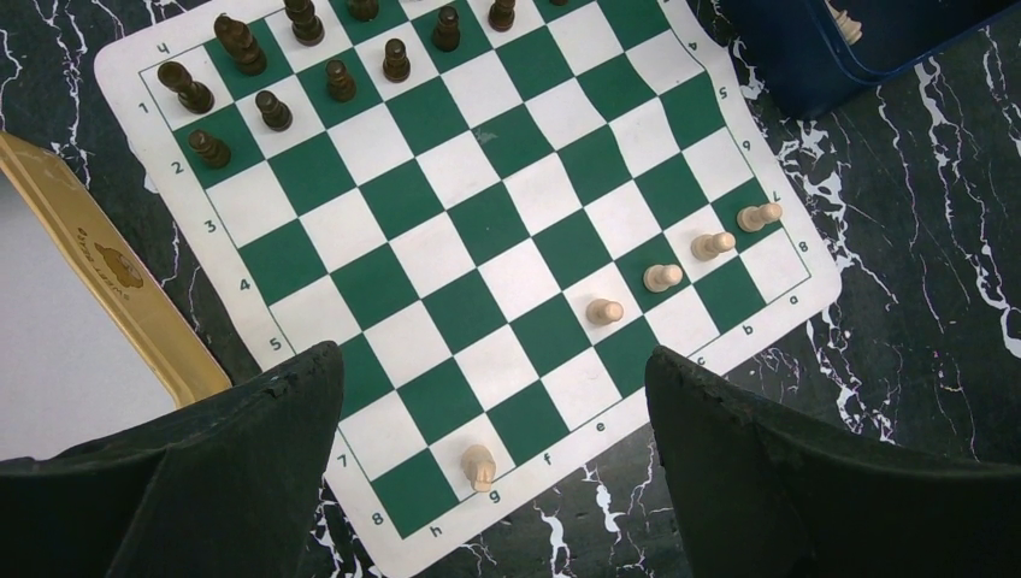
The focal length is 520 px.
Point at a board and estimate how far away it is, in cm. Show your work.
Pixel: (413, 229)
Endpoints: (235, 325), (719, 47)
Apparent span = sqrt((719 - 235)**2 + (325 - 47)**2) = 558 px
Real span ~ 33.6 cm
Distance from the camera = focal length * real span / apparent span = 520 * 33.6 / 558 = 31.3 cm
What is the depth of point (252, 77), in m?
0.29
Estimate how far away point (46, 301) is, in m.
0.27
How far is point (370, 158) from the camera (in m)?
0.30
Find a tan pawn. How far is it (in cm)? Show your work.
Pixel: (756, 217)
Endpoints: (738, 222), (782, 213)
Apparent span = sqrt((782 - 738)**2 + (222 - 213)**2) = 45 px
Real span ~ 2.5 cm
Distance from the camera = focal length * real span / apparent span = 520 * 2.5 / 45 = 28.9 cm
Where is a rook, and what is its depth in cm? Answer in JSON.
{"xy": [175, 77], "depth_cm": 25.8}
